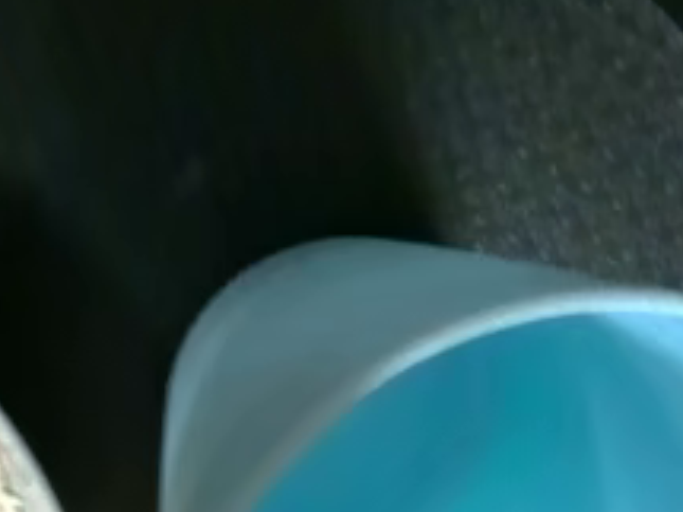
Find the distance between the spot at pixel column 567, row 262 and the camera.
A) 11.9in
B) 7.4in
B
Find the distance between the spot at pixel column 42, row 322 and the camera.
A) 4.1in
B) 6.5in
B
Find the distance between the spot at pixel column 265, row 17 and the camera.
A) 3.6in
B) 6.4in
B
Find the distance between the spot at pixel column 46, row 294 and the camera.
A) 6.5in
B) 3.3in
A
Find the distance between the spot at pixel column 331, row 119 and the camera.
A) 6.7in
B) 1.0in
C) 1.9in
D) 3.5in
A
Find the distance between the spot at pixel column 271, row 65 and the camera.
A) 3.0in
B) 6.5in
B
